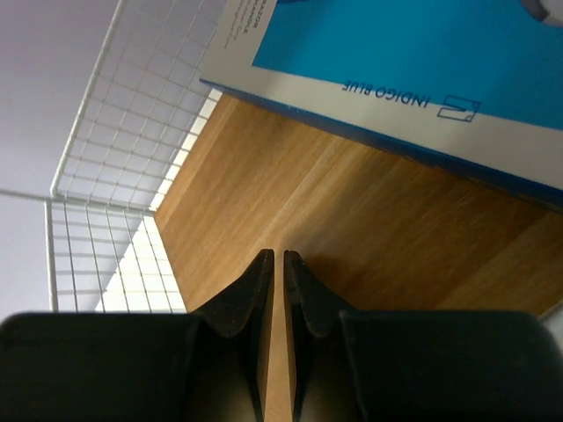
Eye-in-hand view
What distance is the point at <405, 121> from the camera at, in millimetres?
approximately 87 millimetres
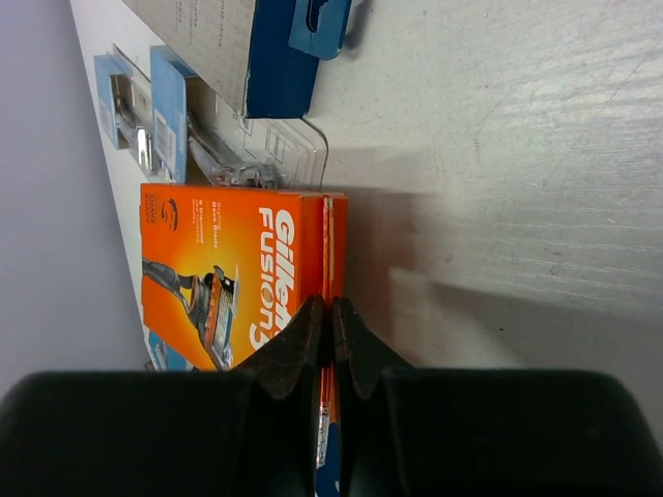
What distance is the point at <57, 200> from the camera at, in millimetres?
approximately 646 millimetres
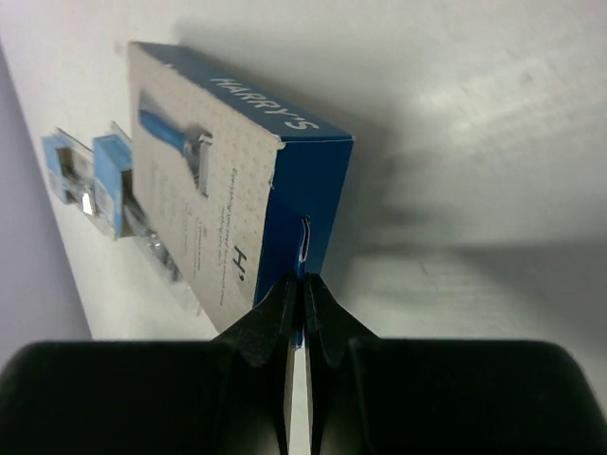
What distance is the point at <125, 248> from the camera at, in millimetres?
approximately 442 millimetres
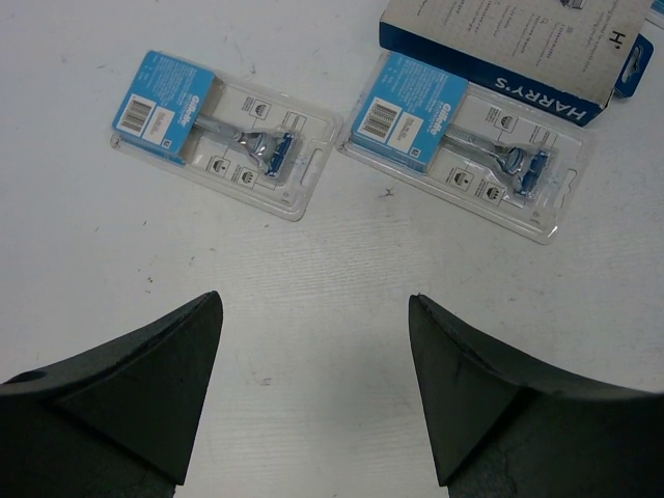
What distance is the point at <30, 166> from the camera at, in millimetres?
approximately 380 millimetres
